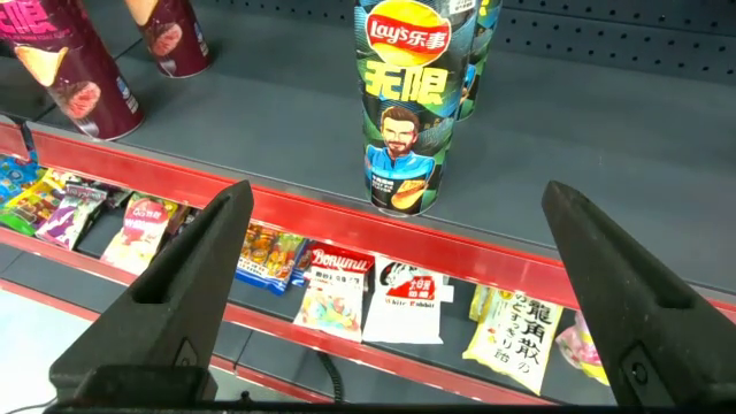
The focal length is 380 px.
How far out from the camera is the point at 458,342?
0.68m

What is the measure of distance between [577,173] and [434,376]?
0.46 m

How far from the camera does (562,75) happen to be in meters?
0.46

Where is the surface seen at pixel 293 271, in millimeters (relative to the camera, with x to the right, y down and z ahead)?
(-143, 128, 748)

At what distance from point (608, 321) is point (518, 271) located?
0.23 m

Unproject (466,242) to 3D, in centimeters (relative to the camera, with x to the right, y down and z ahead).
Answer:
(8.4, 2.9, 31.7)

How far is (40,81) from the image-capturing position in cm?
33.9

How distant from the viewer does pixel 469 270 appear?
32.6cm

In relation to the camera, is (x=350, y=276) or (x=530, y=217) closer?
(x=530, y=217)

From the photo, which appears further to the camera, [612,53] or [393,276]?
[393,276]

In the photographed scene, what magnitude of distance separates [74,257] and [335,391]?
69.8 cm

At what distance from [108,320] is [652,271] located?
4.59 inches

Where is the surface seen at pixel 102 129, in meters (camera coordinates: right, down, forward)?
(-0.266, -0.079, 0.382)

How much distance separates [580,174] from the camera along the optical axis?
359mm

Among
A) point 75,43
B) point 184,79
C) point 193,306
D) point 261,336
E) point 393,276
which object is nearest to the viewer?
point 193,306

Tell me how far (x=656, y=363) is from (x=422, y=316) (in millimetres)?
630

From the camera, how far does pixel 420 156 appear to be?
10.44 inches

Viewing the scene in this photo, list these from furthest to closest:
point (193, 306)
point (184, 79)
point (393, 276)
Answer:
point (393, 276) > point (184, 79) > point (193, 306)

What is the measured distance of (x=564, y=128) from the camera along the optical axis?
400 mm

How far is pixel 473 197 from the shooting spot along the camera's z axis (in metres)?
0.34

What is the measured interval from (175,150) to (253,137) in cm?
7.9

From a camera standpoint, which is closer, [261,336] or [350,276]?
[350,276]

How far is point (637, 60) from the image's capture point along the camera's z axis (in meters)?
0.46
